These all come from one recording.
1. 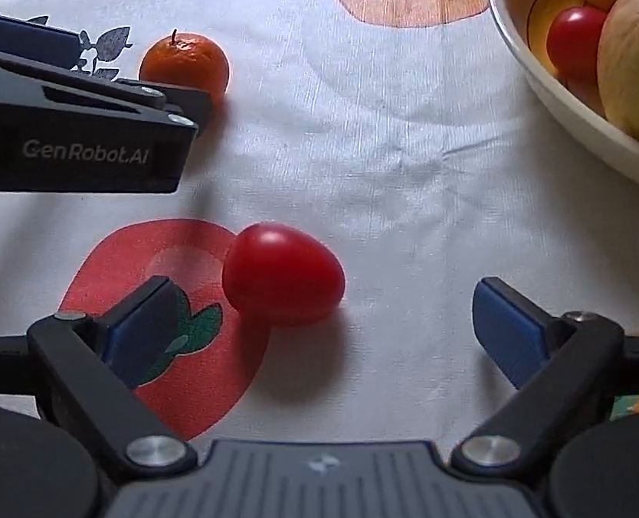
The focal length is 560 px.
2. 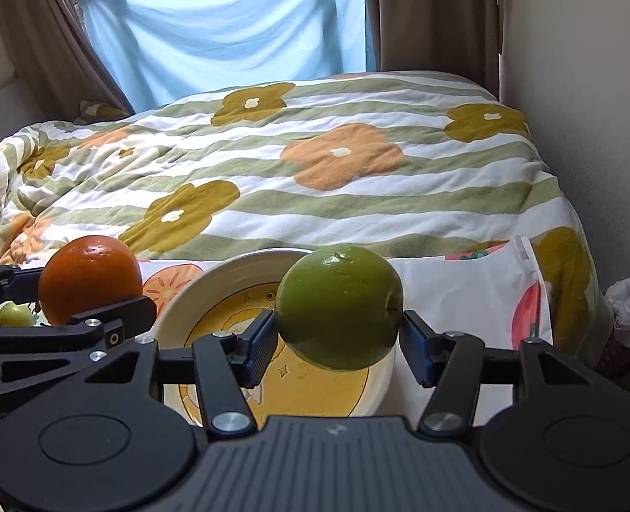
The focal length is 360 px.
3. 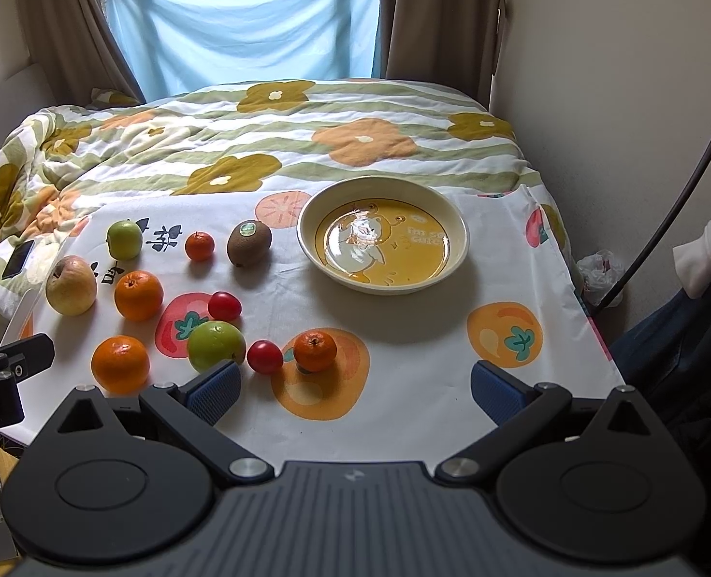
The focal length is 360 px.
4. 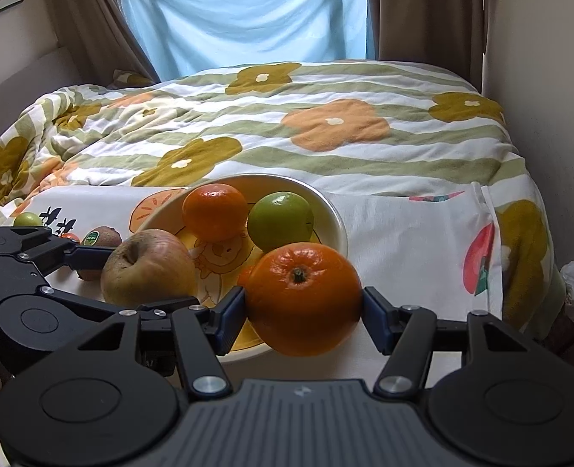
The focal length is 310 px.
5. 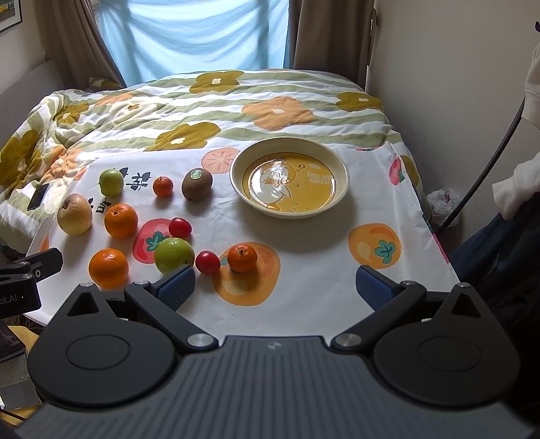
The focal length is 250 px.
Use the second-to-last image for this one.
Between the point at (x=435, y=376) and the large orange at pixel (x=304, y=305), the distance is 13.0 cm.
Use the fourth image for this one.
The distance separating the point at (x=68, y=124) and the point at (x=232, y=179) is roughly 120.9 cm.
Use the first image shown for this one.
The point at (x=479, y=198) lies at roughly 19.1 cm from the camera.
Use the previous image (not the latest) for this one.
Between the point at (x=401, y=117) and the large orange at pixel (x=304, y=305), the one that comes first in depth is the large orange at pixel (x=304, y=305).
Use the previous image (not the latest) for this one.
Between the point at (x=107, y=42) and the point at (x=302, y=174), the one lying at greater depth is the point at (x=107, y=42).
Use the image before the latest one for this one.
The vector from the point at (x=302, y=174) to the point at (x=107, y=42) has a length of 158.8 cm.
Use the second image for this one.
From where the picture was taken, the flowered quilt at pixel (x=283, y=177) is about 78.7 cm away.
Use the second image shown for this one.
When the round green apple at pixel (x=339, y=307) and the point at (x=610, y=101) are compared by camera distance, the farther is the point at (x=610, y=101).
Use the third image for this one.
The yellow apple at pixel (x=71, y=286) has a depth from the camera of 31.9 cm.
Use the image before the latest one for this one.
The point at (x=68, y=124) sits 105.4 cm from the camera.
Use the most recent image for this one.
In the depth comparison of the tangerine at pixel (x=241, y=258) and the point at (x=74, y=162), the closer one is the tangerine at pixel (x=241, y=258).
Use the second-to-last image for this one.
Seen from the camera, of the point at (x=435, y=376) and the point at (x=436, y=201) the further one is the point at (x=436, y=201).
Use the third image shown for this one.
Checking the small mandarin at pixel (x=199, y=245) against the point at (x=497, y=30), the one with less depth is the small mandarin at pixel (x=199, y=245).
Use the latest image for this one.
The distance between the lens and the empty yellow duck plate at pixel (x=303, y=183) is 43.7 cm.
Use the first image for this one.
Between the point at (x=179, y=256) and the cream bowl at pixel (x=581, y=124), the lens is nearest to the cream bowl at pixel (x=581, y=124).
